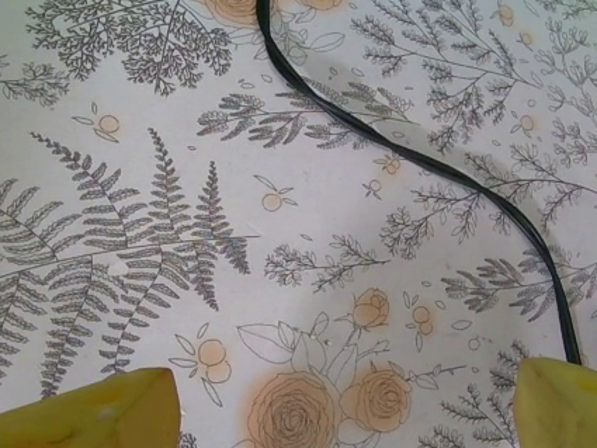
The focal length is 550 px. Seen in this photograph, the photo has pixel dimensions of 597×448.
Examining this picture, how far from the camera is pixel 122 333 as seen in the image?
0.697ft

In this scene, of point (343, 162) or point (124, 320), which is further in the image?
point (343, 162)

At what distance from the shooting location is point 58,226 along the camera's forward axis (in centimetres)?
21.1

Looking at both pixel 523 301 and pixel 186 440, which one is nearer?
pixel 186 440

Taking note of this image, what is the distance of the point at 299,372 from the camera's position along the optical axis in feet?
0.761

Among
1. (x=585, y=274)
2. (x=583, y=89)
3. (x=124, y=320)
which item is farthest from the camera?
(x=583, y=89)

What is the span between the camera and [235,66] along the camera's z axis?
9.68 inches

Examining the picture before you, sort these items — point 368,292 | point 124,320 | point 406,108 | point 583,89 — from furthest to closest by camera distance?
point 583,89, point 406,108, point 368,292, point 124,320

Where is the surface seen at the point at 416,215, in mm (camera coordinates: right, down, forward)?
(58, -4, 264)

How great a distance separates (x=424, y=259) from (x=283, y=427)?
10.0 centimetres

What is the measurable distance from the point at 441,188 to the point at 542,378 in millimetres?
199

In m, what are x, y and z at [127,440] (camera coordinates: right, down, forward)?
(-0.023, 0.029, 0.078)

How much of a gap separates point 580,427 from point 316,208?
0.184 meters

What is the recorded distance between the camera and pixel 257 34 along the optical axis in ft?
0.829

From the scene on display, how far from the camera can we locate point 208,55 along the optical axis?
242mm

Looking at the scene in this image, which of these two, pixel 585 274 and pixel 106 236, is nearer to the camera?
pixel 106 236

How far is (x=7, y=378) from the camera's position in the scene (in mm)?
198

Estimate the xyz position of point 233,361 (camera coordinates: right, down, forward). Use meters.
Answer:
(-0.025, 0.055, 0.224)

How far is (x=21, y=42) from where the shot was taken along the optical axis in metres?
0.217

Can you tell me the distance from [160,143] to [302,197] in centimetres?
6.5

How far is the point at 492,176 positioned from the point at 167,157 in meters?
0.167

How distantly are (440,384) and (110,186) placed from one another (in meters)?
0.169

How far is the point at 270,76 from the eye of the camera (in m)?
0.251
